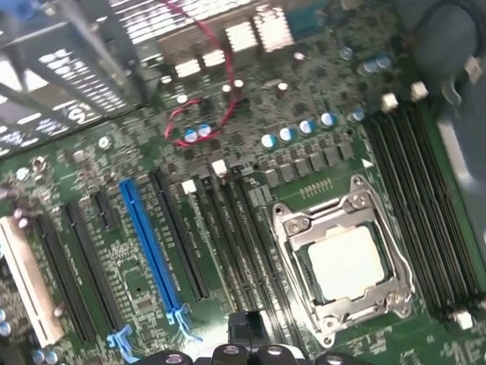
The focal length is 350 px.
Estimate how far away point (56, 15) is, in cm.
12.0
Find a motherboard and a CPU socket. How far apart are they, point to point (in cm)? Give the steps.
Motherboard: at (318, 216), depth ≈ 22.8 cm
CPU socket: at (346, 264), depth ≈ 22.7 cm
Offset in the image plane ≈ 3.7 cm
Depth offset = 22.8 - 22.7 = 0.1 cm
Straight-line distance = √(offset in the image plane² + depth offset²) = √(3.7² + 0.1²) = 3.7 cm
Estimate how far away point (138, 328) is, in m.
0.23
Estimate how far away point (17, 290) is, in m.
0.23
